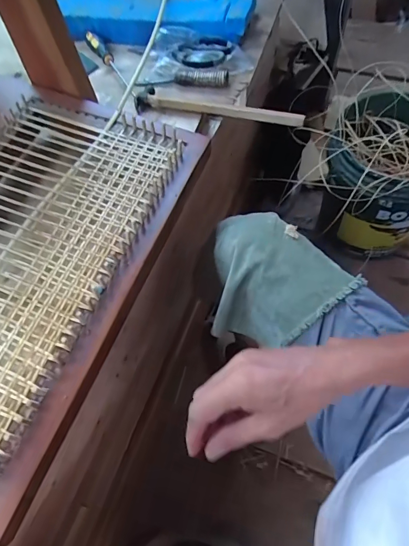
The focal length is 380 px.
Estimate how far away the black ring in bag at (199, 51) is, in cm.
65.9
